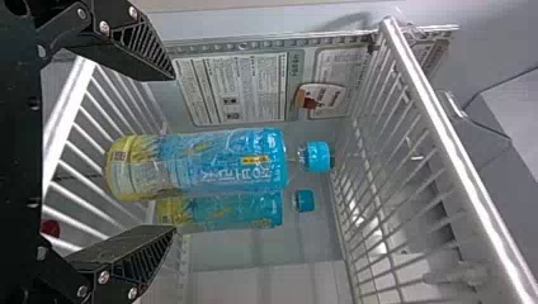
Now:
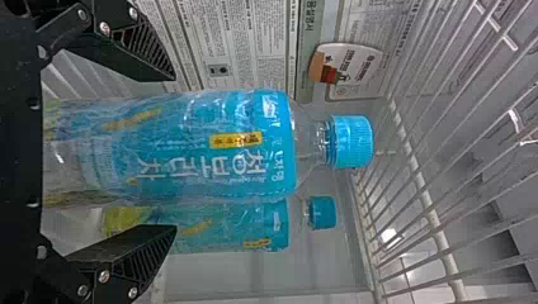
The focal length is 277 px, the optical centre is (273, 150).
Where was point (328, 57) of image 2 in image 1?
[307, 92]
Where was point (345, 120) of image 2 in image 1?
[314, 145]
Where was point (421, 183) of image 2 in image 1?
[371, 178]
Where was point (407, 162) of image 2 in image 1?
[363, 165]
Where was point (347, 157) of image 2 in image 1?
[315, 167]
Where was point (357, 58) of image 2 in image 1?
[328, 93]
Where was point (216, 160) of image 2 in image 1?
[244, 171]
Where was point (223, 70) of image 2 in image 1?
[234, 100]
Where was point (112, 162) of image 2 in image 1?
[186, 173]
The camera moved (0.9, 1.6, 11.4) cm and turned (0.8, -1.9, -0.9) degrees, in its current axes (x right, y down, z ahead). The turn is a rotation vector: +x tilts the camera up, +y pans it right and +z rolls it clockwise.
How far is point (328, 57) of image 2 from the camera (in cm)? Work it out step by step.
In image 1: (307, 92)
Lens distortion: small
With the camera's turn undone = (307, 92) rotated by (-0.8, 1.9, 0.9) degrees = (317, 96)
Disparity in y = 96 − 57 = 39 px
Pixels from centre = 96 − 150 = -54 px
Depth = (focal length × move down − pixels from centre × move ahead) / disparity = (277 × 1.6 − (-54) × 11.4) / 39 = (443.2 − (-615.6)) / 39 = 1058.8 / 39 = 27.1 cm
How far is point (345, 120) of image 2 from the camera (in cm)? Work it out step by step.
In image 1: (314, 145)
Lens distortion: small
With the camera's turn undone = (314, 145) rotated by (-0.8, 1.9, 0.9) degrees = (323, 150)
Disparity in y = 150 − 120 = 30 px
Pixels from centre = 150 − 150 = 0 px
Depth = (focal length × move down − pixels from centre × move ahead) / disparity = (277 × 1.6 − 0 × 11.4) / 30 = (443.2 − 0) / 30 = 443.2 / 30 = 14.8 cm
